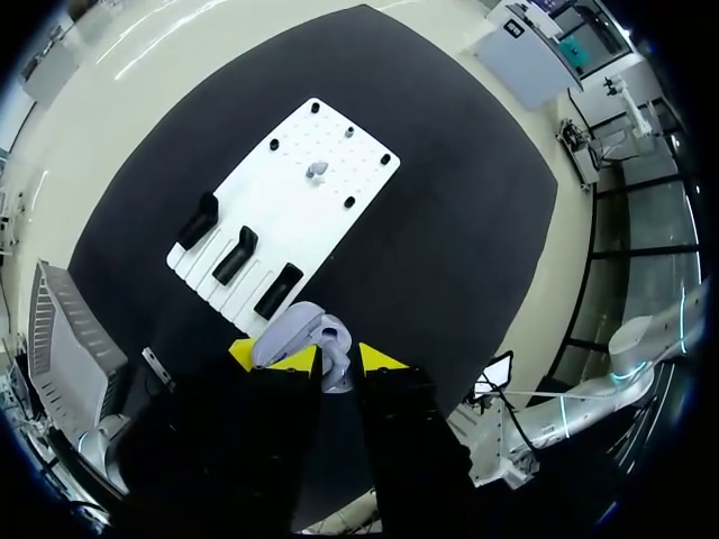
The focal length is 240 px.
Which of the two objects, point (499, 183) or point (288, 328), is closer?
point (288, 328)

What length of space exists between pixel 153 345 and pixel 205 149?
272 mm

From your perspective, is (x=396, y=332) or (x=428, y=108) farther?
(x=428, y=108)

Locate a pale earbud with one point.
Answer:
(335, 362)

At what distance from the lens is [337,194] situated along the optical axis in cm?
28.0

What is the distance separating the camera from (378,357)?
106 millimetres

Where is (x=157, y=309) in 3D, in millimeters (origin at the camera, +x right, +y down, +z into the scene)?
(-241, 61, 231)

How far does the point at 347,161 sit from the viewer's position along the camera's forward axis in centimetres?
28.5

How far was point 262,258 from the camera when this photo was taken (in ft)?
0.850

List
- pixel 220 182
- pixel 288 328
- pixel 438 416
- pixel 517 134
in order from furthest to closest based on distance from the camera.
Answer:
pixel 517 134, pixel 220 182, pixel 288 328, pixel 438 416

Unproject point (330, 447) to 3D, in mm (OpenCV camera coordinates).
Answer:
(-22, 266, 264)

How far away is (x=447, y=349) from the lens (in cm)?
30.7

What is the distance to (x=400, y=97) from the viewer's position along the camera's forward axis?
0.314 metres

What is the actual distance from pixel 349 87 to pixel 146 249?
378 mm

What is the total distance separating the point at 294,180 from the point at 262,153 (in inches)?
2.30

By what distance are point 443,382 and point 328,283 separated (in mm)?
230

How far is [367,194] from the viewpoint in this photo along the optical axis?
288mm

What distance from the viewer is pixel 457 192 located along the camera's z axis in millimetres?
323
